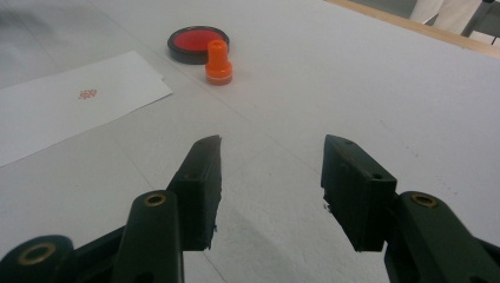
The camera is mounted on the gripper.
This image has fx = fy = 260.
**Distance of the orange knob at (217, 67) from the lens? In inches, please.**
About 9.4 in.

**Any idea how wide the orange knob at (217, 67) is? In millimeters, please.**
Close to 20 mm.

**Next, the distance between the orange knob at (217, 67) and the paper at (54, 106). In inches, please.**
That's roughly 5.8 in.

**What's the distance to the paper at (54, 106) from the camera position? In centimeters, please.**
About 22.2 cm.

